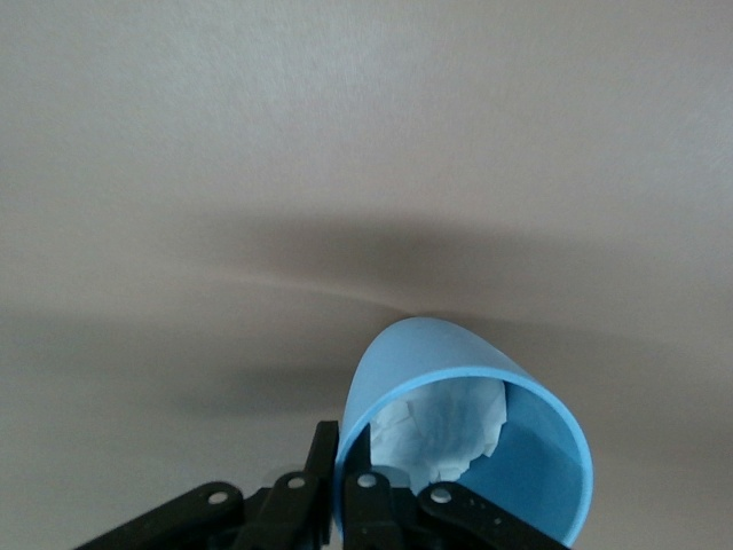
**Pixel (x=219, y=189) — depth, in meters?**
0.219 m

**Report the depth value at pixel (x=140, y=213). In meters, please.**
0.221 m

**Please tell me the depth of pixel (x=607, y=135) as seen from the camera. In meters, please.**
0.221 m

**how far apart pixel (x=219, y=189) and pixel (x=167, y=77)
In meters, please.**
0.055 m

**Estimate depth: pixel (x=346, y=304). In meters, please.**
0.241 m

**Depth to pixel (x=589, y=329), please. In meters, please.**
0.253 m

